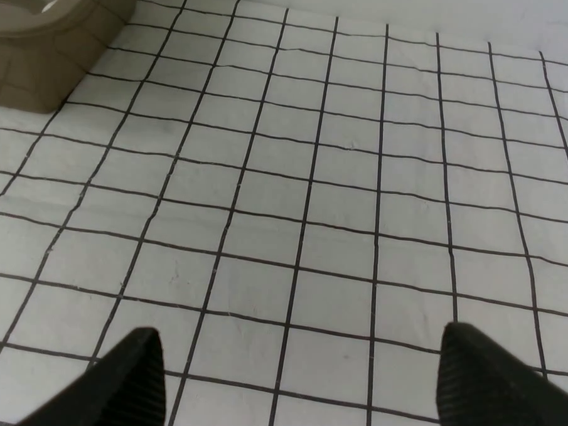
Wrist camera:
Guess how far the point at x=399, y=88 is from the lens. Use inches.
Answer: around 19.1in
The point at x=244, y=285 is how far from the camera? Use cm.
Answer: around 33.5cm
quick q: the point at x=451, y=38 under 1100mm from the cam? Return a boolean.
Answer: true
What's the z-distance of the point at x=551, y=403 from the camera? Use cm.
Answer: around 8.4cm
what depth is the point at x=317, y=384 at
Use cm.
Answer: around 29.8cm
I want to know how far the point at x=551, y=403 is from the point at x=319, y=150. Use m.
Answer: around 0.347m
